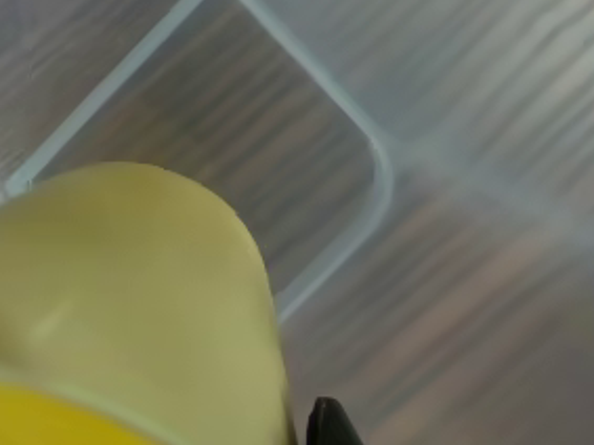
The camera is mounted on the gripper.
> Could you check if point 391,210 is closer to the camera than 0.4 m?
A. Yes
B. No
A.
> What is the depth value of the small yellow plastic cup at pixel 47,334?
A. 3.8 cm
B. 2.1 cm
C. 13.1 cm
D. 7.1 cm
D.
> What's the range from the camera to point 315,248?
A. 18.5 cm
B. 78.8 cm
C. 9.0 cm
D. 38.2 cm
A.
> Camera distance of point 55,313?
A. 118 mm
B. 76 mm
B.
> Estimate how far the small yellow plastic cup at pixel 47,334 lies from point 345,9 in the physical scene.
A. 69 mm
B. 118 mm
B.
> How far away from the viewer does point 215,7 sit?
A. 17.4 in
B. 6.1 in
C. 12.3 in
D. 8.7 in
B.
